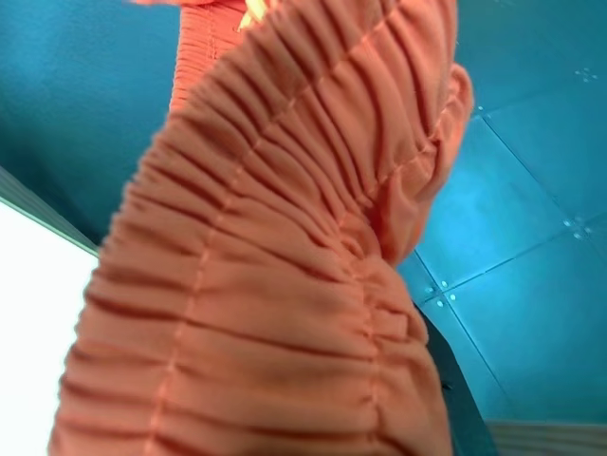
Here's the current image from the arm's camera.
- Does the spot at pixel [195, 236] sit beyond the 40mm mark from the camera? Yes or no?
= Yes
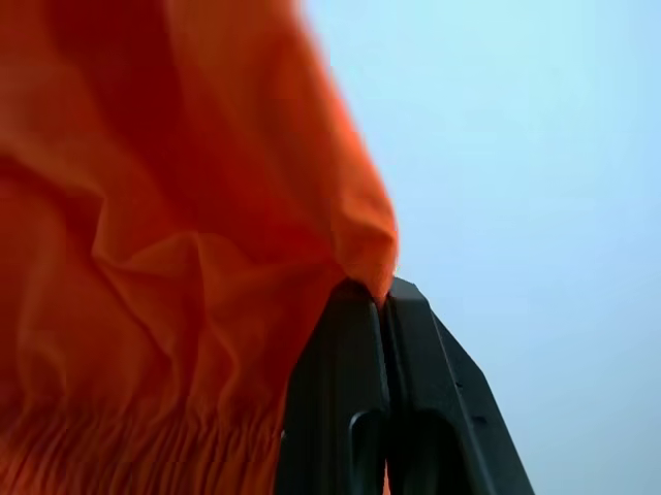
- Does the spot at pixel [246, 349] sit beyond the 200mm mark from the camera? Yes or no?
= No
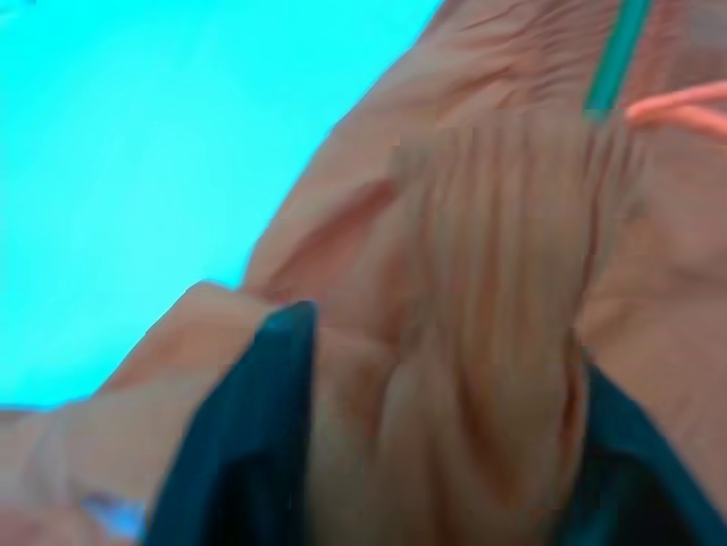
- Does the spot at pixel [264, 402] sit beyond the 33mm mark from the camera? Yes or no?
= Yes
